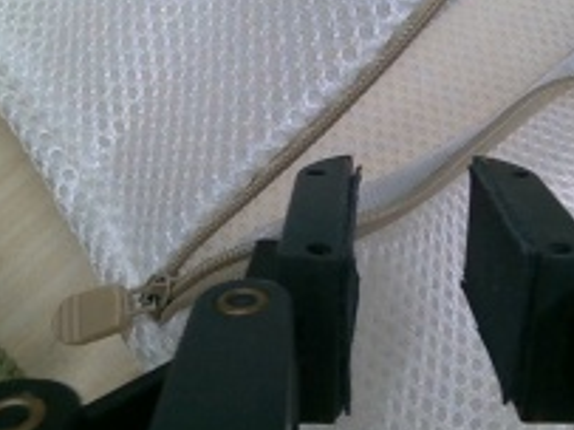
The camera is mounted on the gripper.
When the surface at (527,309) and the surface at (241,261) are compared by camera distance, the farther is the surface at (241,261).
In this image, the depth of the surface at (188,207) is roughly 15 centimetres.
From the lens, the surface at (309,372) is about 8 centimetres away.
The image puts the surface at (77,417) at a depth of 6 centimetres.
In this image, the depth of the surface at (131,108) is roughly 17 centimetres.
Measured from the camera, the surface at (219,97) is 16 centimetres away.
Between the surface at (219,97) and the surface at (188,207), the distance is 3 centimetres.
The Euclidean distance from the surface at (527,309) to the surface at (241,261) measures 8 centimetres.
